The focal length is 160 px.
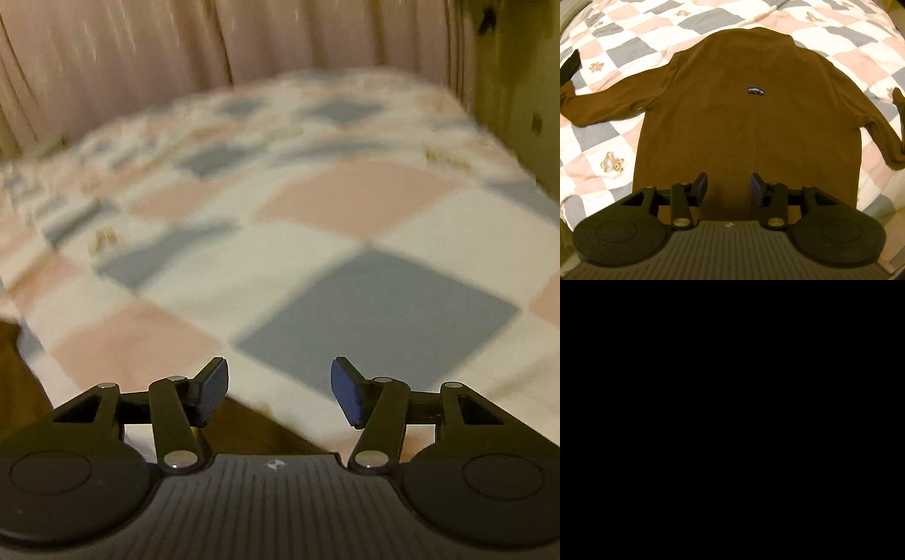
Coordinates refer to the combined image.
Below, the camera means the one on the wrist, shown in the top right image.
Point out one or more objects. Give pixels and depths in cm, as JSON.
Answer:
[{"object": "patchwork quilt", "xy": [631, 51], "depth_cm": 36.9}, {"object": "small dark label", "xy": [755, 90], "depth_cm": 28.5}]

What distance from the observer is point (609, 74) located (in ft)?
1.148

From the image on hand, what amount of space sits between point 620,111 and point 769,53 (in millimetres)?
351

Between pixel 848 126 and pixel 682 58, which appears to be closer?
pixel 848 126

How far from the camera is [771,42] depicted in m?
0.310

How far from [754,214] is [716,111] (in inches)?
7.21

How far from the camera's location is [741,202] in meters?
0.230

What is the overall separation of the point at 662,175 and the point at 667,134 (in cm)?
7.4

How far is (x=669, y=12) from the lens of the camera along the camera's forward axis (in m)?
0.416

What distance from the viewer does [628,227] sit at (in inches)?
1.97

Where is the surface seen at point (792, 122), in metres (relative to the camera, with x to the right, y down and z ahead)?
(0.109, -0.028, 0.262)

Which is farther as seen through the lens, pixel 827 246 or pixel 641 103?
pixel 641 103

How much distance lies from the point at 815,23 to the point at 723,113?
420 mm

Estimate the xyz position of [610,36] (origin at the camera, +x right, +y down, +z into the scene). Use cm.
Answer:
(-46.5, -39.7, 39.3)

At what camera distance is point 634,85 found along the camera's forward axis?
32.8 cm

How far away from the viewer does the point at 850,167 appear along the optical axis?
221mm

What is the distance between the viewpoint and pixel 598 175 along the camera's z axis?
0.892ft
